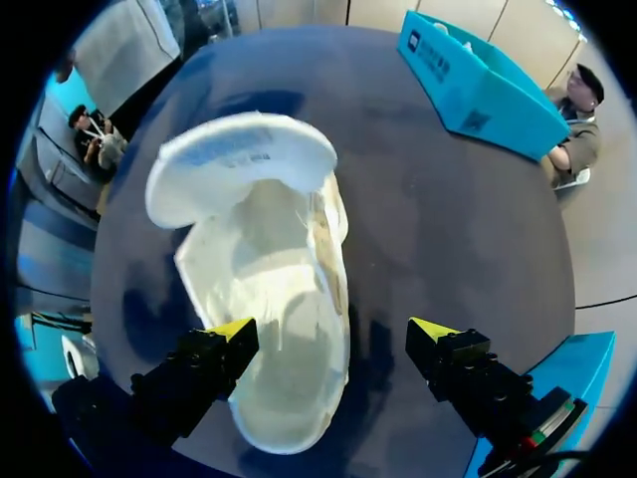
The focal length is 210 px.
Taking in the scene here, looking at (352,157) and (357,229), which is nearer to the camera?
(357,229)

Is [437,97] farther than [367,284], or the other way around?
[437,97]

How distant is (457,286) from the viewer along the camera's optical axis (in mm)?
207

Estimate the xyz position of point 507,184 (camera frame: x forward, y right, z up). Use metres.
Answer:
(0.253, 0.296, 0.102)

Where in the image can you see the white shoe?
(270, 300)

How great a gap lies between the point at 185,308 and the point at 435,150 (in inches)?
15.13

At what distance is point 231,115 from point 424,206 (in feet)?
1.05

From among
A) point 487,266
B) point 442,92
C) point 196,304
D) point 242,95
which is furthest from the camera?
point 242,95

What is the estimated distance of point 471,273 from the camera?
0.694 feet

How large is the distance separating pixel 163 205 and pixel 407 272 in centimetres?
21.1

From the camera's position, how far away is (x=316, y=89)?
0.925 ft

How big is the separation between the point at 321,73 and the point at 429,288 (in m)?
0.40

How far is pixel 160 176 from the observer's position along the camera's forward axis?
0.164 ft

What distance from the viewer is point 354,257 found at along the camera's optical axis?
21.1cm

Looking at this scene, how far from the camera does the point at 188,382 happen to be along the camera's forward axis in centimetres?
4.5

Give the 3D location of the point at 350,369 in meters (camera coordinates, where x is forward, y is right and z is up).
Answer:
(0.181, 0.018, -0.124)

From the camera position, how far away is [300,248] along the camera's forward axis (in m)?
0.19

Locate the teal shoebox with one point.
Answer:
(478, 84)

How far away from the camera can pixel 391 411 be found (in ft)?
0.55
